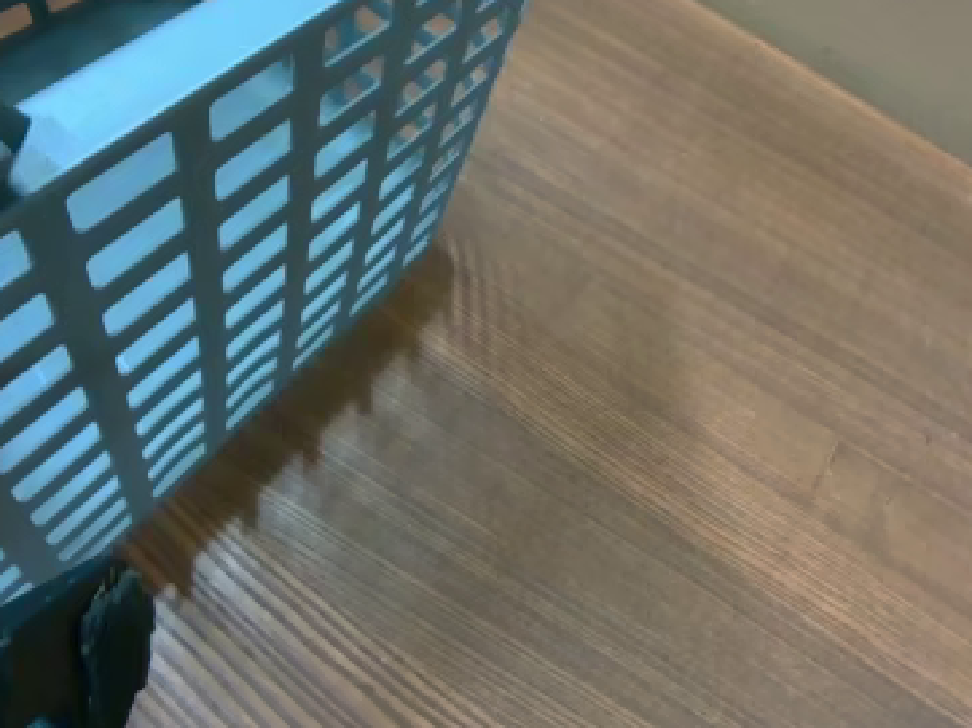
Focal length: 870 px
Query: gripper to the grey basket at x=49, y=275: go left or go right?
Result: left
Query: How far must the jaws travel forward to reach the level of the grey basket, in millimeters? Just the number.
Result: 90
